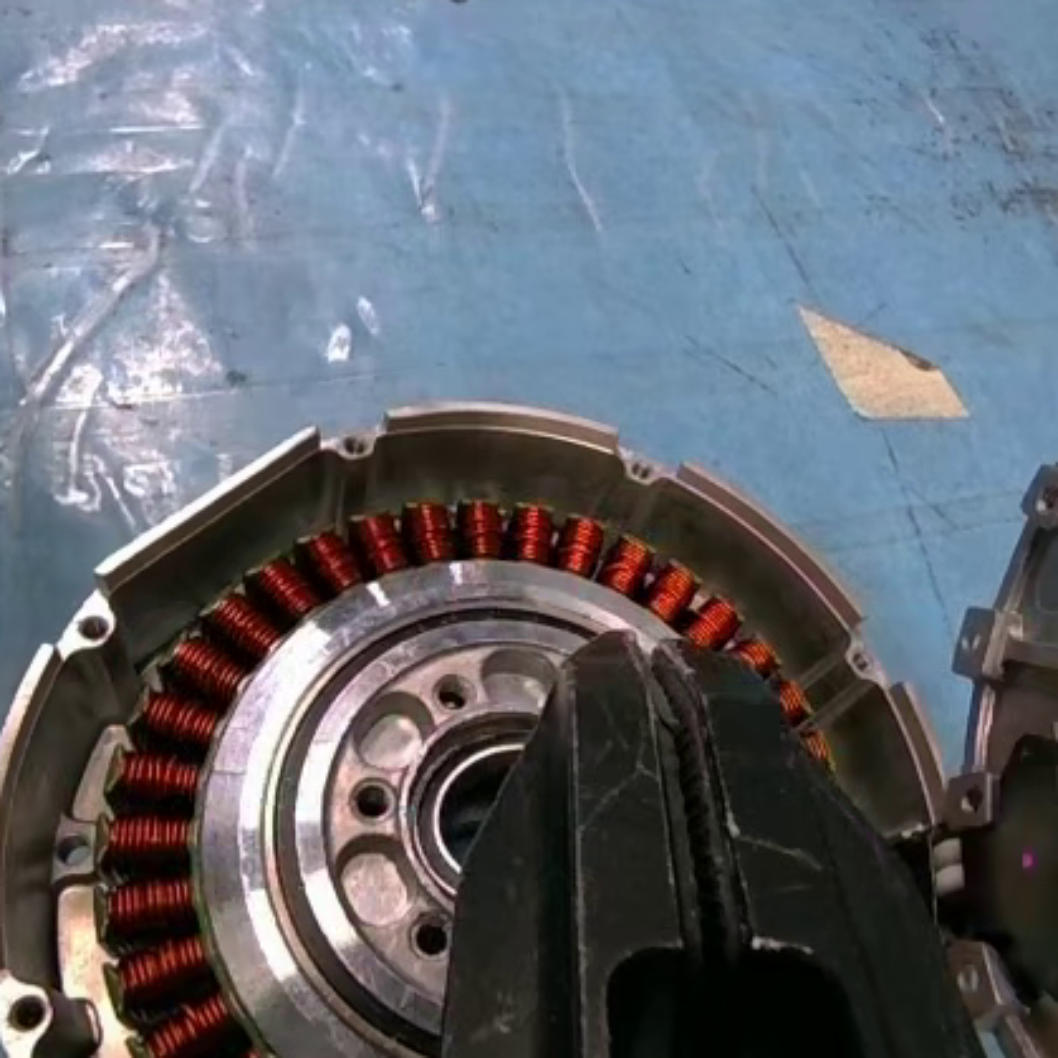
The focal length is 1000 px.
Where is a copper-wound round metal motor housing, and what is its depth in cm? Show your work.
Location: (253, 758)
Edge pixels: (1, 1025), (779, 523)
Apparent size = sqrt((779 - 1)**2 + (1025 - 523)**2) = 926 px
Actual size ~ 9.7 cm
Depth = focal length * actual size / apparent size = 1000 * 9.7 / 926 = 10.5 cm
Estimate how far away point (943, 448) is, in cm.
18.5
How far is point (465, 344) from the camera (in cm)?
17.2
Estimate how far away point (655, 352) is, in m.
0.182
